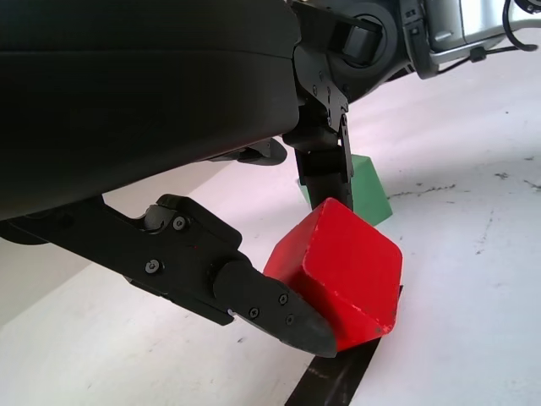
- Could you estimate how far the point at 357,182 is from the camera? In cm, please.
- about 22.5 cm
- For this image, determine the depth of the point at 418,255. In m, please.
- about 0.187 m
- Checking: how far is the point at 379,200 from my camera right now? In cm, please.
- about 23.2 cm
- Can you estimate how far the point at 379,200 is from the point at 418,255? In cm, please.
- about 5.5 cm
